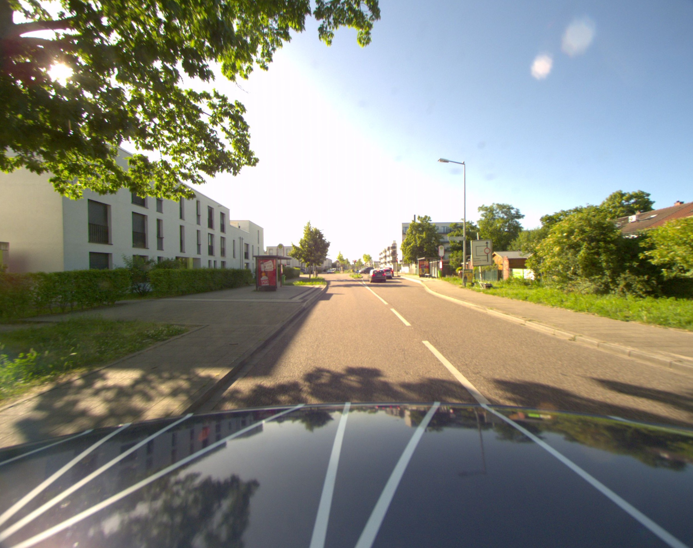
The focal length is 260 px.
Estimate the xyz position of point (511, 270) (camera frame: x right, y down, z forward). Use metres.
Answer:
(12.40, -0.25, 19.69)

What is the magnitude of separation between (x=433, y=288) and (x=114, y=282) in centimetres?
1675

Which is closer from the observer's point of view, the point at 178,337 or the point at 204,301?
the point at 178,337

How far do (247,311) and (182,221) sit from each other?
697 inches

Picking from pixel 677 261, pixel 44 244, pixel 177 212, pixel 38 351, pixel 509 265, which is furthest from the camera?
pixel 177 212

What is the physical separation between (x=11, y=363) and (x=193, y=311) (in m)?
5.45

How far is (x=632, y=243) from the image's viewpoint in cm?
1010

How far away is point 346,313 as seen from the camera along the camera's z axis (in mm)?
9899

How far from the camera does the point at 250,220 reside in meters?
40.6

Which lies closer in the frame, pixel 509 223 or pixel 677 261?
pixel 677 261

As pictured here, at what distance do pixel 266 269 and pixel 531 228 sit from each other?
35381 millimetres

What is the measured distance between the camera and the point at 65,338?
5441 mm

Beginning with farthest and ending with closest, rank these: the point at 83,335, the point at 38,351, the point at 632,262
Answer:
the point at 632,262, the point at 83,335, the point at 38,351

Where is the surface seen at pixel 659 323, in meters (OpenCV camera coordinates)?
(7.36, 1.15, 6.16)

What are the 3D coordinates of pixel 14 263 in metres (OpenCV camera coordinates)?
(-15.98, -0.52, 12.80)

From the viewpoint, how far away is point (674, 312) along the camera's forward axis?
23.6 ft

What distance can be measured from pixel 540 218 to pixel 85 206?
59.8 metres

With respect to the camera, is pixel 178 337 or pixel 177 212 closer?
pixel 178 337

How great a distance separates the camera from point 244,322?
310 inches

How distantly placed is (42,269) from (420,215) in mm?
48521

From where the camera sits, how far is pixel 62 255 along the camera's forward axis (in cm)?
1289

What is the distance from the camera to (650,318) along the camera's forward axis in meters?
6.87

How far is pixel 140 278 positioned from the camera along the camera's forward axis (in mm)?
13242
